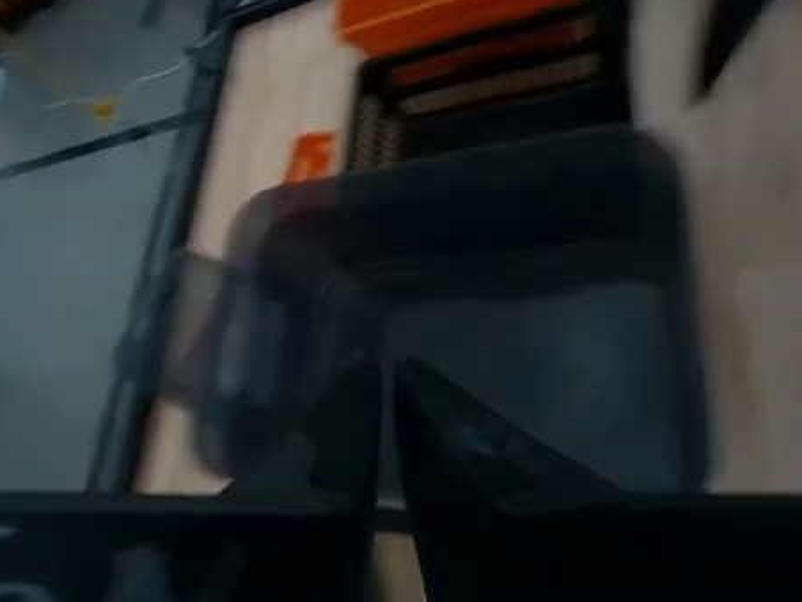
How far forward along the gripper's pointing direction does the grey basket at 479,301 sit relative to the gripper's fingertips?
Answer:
Roughly 21.3 cm
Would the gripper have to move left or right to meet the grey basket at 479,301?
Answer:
Right
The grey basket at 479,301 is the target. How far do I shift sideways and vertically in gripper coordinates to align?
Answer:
7.0 cm to the right, 6.5 cm down
